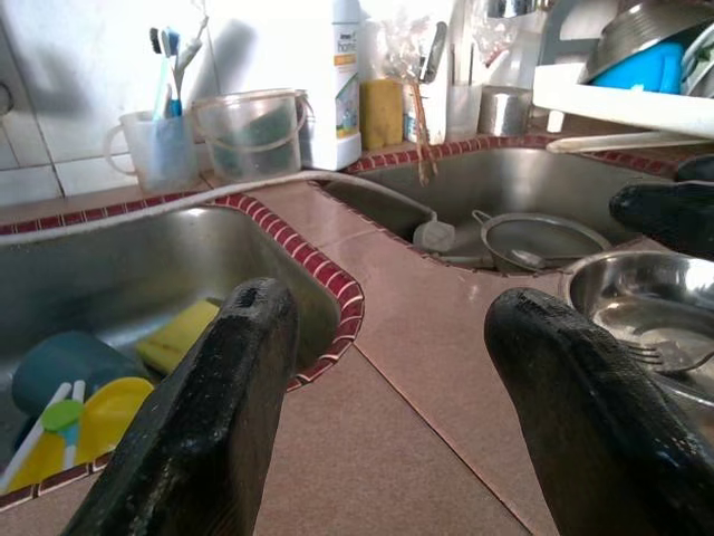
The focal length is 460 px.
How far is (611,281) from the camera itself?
0.923 feet

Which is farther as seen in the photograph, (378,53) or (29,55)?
(378,53)

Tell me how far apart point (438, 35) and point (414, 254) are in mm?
364

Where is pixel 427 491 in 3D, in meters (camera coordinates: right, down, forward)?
(0.026, 0.089, 0.177)

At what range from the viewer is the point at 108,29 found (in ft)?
1.517

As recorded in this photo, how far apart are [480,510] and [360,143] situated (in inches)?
21.49

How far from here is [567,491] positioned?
0.073 meters

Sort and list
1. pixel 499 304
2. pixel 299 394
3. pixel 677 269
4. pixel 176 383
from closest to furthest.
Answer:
pixel 176 383
pixel 499 304
pixel 299 394
pixel 677 269

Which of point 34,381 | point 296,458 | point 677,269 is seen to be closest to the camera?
point 296,458

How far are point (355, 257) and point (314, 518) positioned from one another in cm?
21.1

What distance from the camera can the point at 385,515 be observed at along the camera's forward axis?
0.169 m

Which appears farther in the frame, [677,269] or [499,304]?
[677,269]

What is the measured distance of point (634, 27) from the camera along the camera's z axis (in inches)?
25.89

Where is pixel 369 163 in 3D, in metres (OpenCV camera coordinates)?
(0.011, -0.137, 0.603)

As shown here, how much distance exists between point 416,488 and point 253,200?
36.4 centimetres

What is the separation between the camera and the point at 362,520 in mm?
167

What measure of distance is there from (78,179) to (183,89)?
6.10 inches

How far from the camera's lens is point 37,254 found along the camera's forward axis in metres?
0.428

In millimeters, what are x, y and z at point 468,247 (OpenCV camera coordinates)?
(158, -27, 669)

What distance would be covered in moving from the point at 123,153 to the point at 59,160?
6.3cm

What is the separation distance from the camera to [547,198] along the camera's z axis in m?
0.709

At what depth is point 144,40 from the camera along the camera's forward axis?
482 mm

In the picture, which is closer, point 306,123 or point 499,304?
point 499,304
